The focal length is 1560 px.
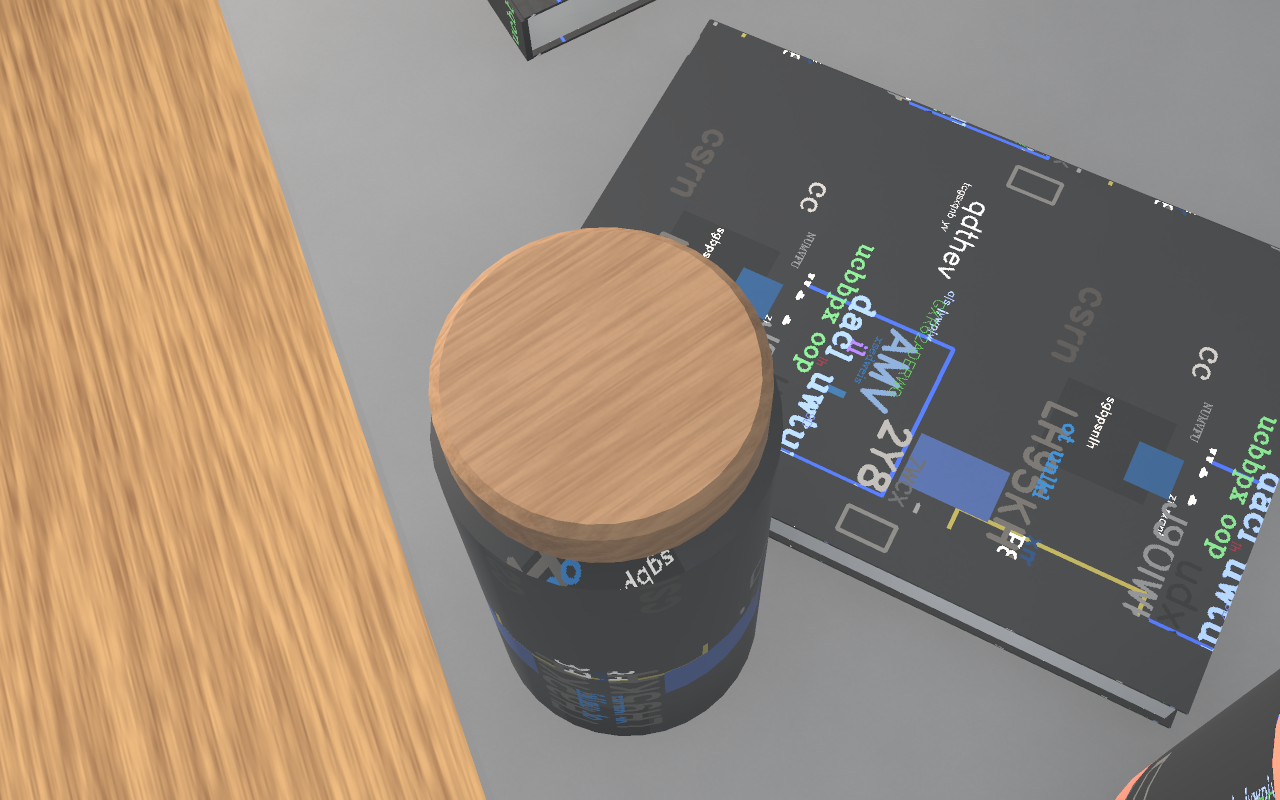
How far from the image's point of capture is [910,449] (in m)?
0.382

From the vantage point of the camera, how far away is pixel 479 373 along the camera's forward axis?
0.256 metres

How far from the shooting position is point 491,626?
38.3 centimetres

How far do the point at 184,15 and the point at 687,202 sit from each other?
1.371 meters

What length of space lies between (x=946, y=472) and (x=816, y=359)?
4.3cm

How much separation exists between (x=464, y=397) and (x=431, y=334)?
0.165 m

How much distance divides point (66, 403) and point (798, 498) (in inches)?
48.29

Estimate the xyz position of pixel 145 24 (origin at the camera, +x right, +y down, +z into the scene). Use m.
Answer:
(-0.520, -0.395, 1.640)

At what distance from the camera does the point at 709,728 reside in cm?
37.1

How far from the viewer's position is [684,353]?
25.6cm

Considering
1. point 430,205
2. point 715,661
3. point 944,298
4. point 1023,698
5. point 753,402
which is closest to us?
point 753,402

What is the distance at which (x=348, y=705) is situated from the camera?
4.380ft

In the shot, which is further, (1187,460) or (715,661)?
(1187,460)

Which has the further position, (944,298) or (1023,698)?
(944,298)

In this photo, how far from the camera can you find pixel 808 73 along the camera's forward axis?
428mm

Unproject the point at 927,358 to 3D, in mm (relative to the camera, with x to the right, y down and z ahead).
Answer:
(72, -10, 392)

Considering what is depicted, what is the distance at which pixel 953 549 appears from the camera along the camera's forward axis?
37.1 cm

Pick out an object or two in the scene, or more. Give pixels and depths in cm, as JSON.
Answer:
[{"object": "jar", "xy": [611, 470], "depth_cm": 24.8}]
